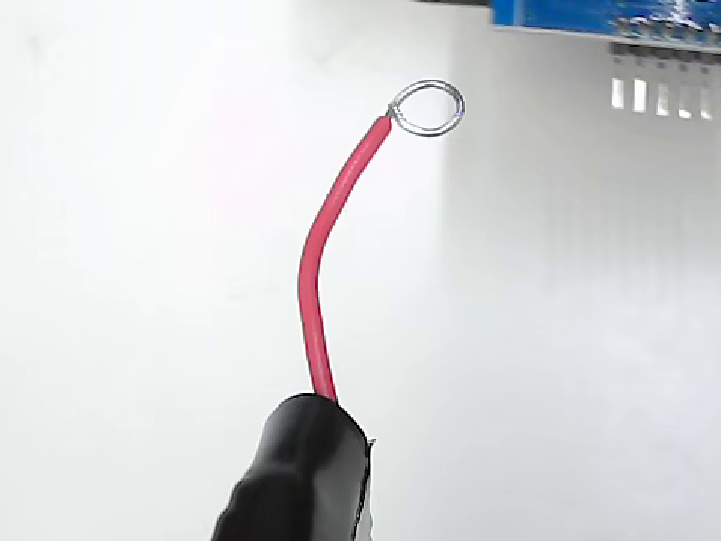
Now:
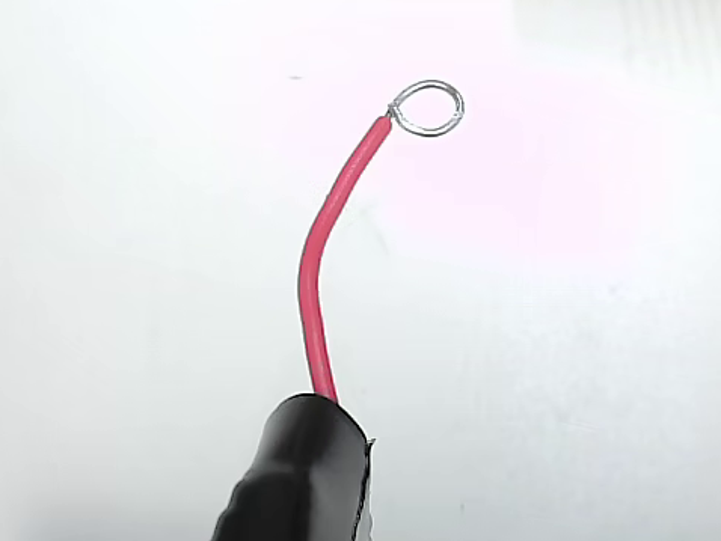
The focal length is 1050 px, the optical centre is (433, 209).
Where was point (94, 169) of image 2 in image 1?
[55, 372]
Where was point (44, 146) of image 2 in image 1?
[14, 343]
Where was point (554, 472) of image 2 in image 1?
out of view
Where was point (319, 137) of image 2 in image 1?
[244, 363]
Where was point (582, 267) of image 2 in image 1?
[468, 508]
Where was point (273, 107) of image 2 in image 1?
[207, 328]
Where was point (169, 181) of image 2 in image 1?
[116, 392]
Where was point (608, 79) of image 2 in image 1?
[521, 316]
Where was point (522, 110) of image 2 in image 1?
[432, 348]
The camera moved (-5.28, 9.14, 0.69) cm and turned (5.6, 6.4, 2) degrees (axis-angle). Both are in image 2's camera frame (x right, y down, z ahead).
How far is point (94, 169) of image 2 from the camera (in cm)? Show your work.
Same point in image 1: (55, 372)
Lens distortion: too large to triangulate
Depth ~ 26.2 cm
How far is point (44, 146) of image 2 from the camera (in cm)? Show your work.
Same point in image 1: (14, 343)
Lens distortion: too large to triangulate
Depth ~ 26.5 cm
